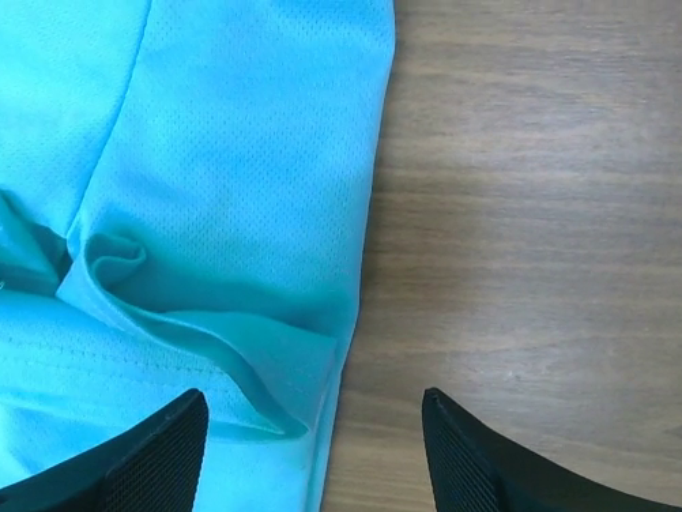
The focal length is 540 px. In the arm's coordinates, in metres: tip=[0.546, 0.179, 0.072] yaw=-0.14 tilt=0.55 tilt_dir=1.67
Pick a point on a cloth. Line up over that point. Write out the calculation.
Cloth: at (134, 180)
Going straight down, the gripper lands at: (324, 366)
Gap right in the image ≈ -0.058 m
Gap up in the image ≈ 0.059 m
Image right, in the arm's axes = (cos(yaw), sin(yaw)) = (cos(-0.14), sin(-0.14)) = (0.990, -0.140)
Image up, in the arm's axes = (-sin(yaw), cos(yaw)) = (0.140, 0.990)
Move = gap right * image right + gap up * image up = -0.058 * (0.990, -0.140) + 0.059 * (0.140, 0.990) = (-0.049, 0.067) m
Target = tip + move = (0.546, 0.179) + (-0.049, 0.067) = (0.497, 0.246) m
Length of the move = sqrt((-0.049)^2 + 0.067^2) = 0.083 m
Lined up already (within 0.02 m)? 0.083 >= 0.02, so no
